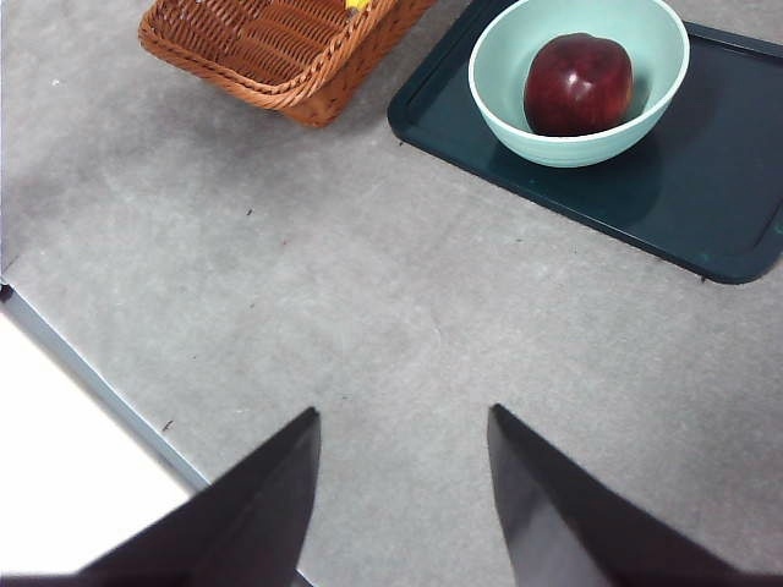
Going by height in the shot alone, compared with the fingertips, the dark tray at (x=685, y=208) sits higher.
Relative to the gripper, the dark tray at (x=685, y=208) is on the right.
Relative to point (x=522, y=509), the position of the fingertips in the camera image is higher.
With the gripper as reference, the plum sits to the right.
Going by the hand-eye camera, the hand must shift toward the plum up.
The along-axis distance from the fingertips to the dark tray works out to 0.211 metres.
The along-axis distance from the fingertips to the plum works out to 0.225 metres.
